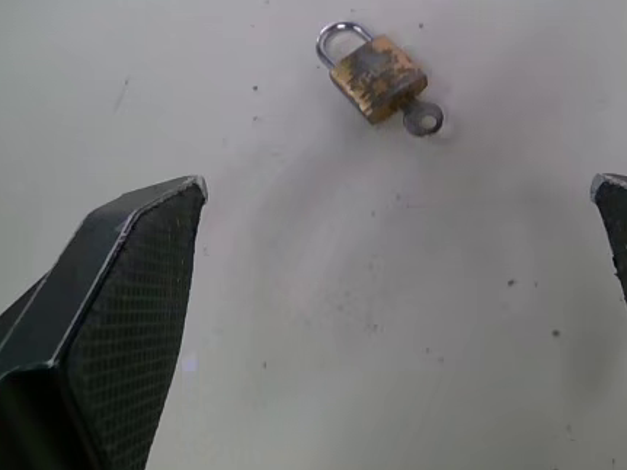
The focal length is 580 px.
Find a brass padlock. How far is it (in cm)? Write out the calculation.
Location: (376, 74)
Edges: (352, 104), (408, 56)
Size in pixels = √((408 − 352)² + (104 − 56)²) = 74 px
True size ≈ 2.3 cm
Depth = focal length × true size ÷ size in pixels = 580 × 2.3 ÷ 74 = 18.0 cm
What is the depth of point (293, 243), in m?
0.17
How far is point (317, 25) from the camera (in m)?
0.20
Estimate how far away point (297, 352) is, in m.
0.15
